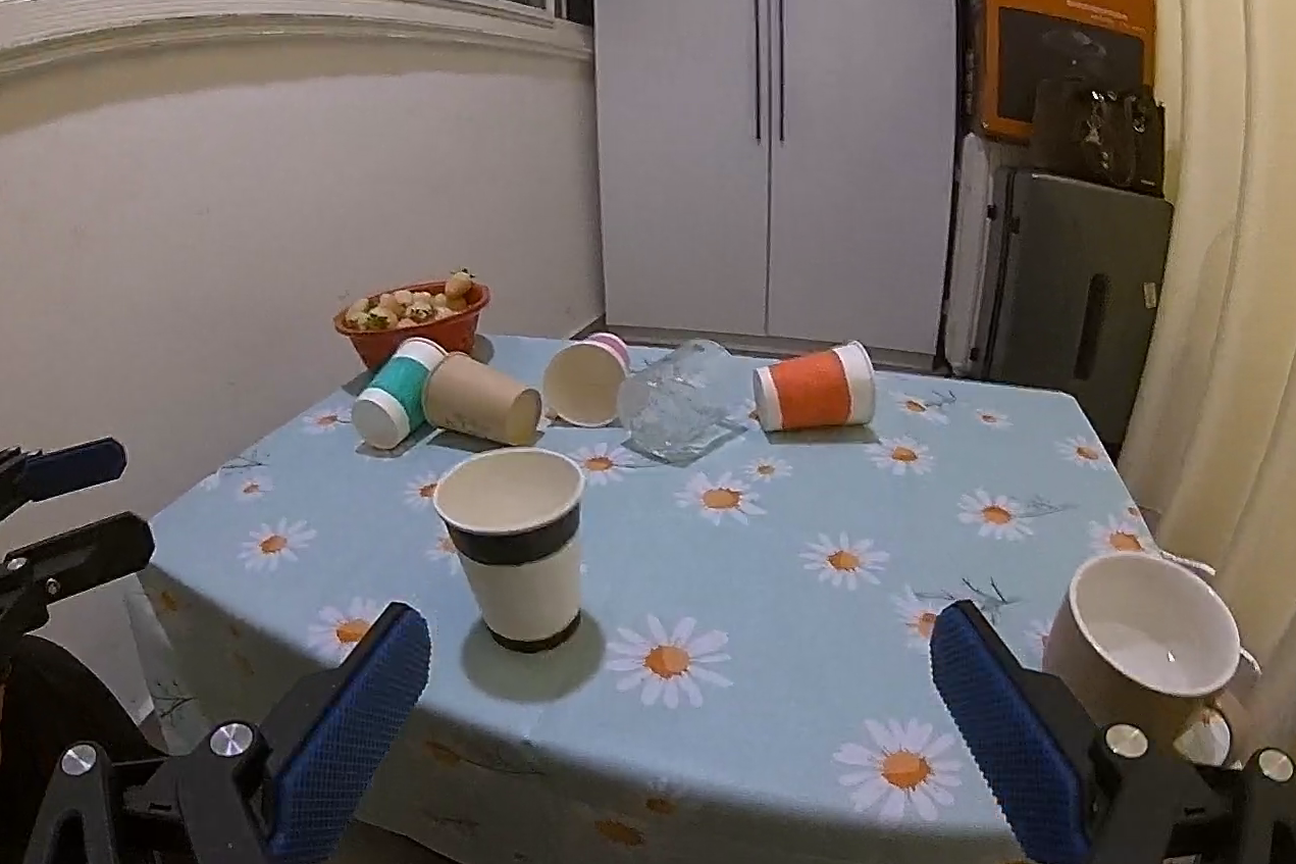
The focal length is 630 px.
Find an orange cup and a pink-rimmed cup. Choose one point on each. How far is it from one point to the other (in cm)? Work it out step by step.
Orange cup: at (814, 386), depth: about 49.7 cm
Pink-rimmed cup: at (584, 378), depth: about 53.1 cm
Offset in the image plane: about 18.9 cm
Depth offset = 53.1 - 49.7 = 3.4 cm
Straight-line distance = sqrt(offset in the image plane^2 + depth offset^2) = sqrt(18.9^2 + 3.4^2) = 19.2 cm
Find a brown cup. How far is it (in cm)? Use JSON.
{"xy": [482, 396], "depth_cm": 49.4}
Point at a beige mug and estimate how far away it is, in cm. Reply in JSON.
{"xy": [1143, 646], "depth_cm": 25.6}
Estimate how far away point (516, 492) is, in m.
0.32
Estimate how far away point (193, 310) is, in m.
0.64
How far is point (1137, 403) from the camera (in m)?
1.05
